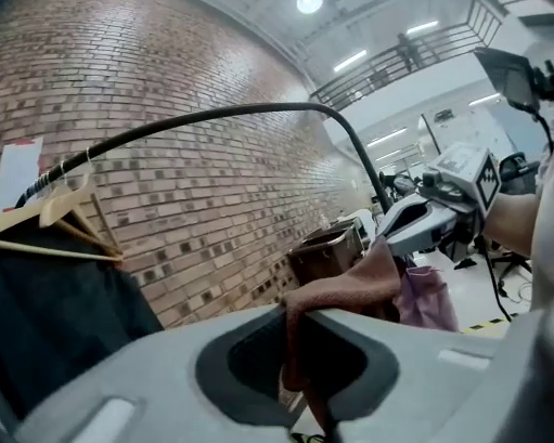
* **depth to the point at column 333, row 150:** 10.7 ft
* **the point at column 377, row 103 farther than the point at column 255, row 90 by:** 3.3 ft
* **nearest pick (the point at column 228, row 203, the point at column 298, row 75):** the point at column 228, row 203
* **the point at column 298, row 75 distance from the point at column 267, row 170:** 14.0 ft
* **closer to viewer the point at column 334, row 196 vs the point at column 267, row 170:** the point at column 267, row 170
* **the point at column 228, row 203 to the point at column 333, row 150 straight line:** 10.2 ft
